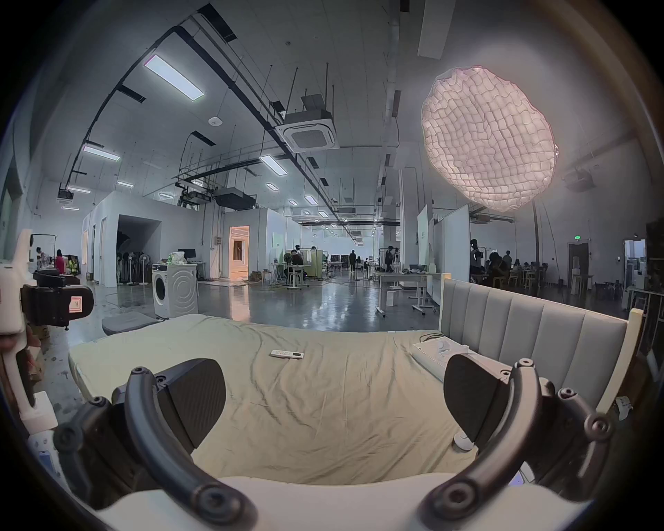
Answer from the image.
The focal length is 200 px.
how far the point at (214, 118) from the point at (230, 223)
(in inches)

approximately 223.8 inches

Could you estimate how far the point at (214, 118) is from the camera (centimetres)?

approximately 226.0 centimetres

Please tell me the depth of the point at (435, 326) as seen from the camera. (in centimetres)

approximately 256.6 centimetres

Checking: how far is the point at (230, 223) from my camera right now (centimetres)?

approximately 741.8 centimetres

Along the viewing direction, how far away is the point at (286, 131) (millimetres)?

approximately 2973 millimetres

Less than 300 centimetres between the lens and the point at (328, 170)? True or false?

false

